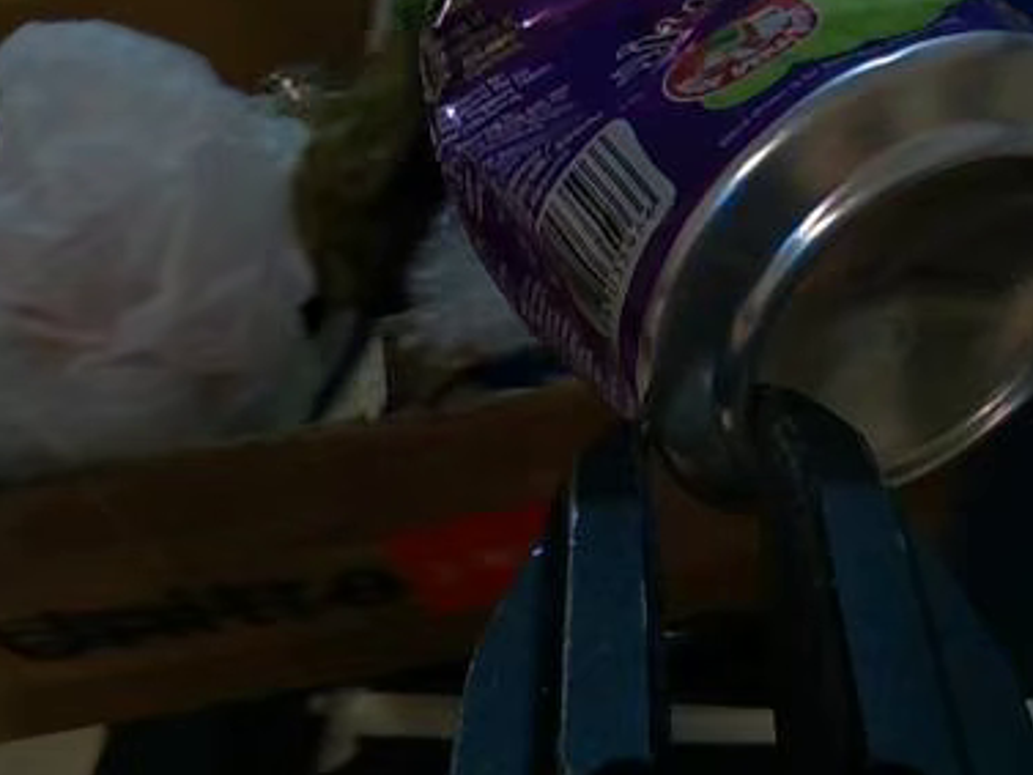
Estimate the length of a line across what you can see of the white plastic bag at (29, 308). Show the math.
True size ≈ 12.7 cm
Endpoints: (14, 33), (39, 471)
Size in pixels = √((39 − 14)² + (471 − 33)²) = 439 px
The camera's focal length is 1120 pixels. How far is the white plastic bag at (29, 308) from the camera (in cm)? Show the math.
Distance from the camera = focal length × true size / size in pixels = 1120 × 12.7 / 439 = 32.4 cm
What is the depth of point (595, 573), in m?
0.079
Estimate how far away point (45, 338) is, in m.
0.332
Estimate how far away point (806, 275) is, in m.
0.105
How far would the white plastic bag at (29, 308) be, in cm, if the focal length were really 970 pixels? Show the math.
Distance from the camera = focal length × true size / size in pixels = 970 × 12.7 / 439 = 28.1 cm
